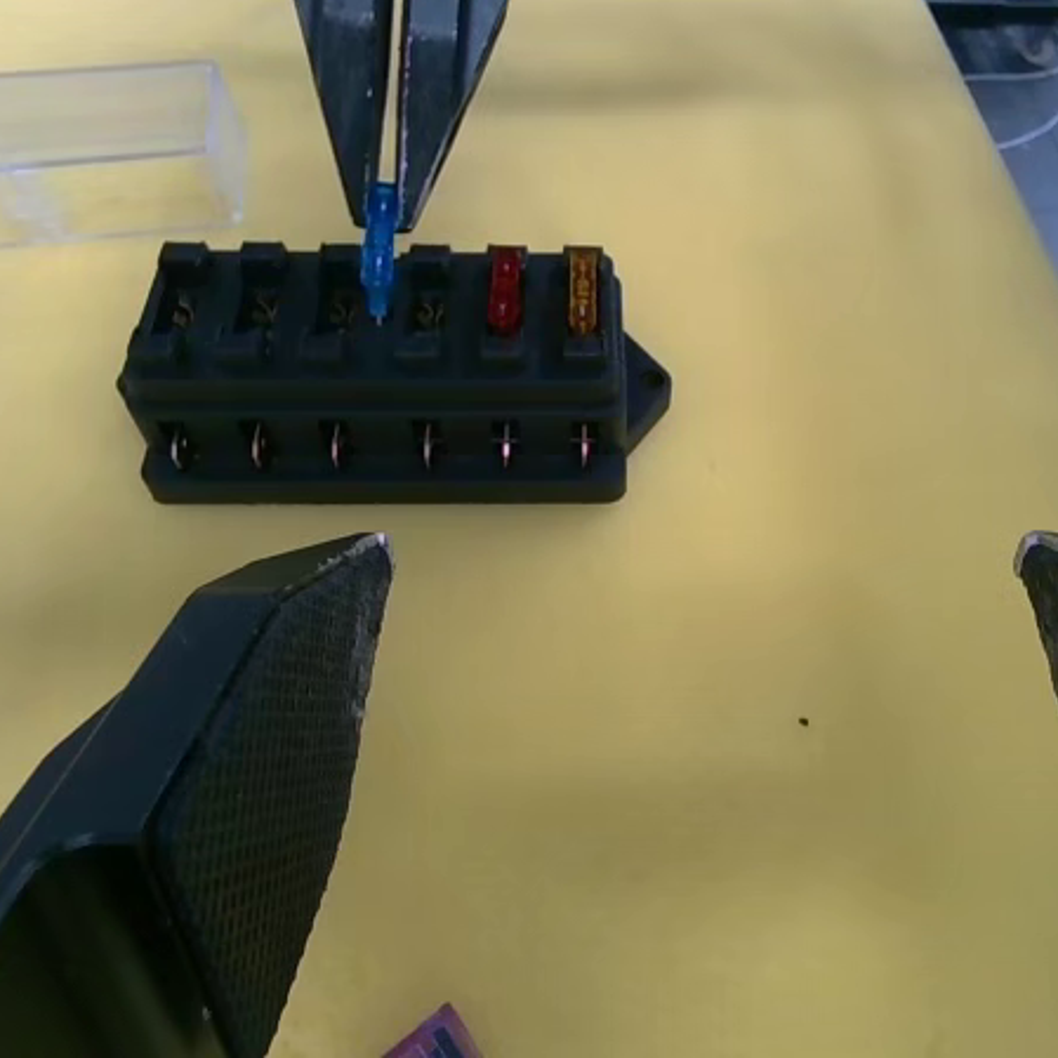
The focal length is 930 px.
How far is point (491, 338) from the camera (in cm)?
16.8
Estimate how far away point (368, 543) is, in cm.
9.8
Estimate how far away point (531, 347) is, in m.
0.171
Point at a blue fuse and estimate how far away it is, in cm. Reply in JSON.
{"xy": [380, 210], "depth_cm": 14.3}
